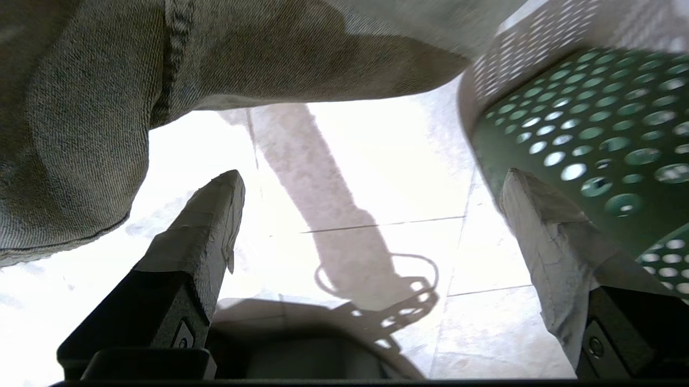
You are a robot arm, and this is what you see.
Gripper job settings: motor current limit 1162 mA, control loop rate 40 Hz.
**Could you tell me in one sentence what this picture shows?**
A gripper's two jaws reach over a brightly lit floor, with brownish-grey fabric at the upper left, perforated green and pale baskets at the right, and shadows in between.

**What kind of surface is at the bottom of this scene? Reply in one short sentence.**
It is a pale tiled floor with thin dark lines between the tiles.

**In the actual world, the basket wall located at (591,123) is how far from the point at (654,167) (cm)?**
8.8

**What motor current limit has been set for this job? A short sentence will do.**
The motor current limit is set to 1162 mA.

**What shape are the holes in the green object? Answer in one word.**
Round

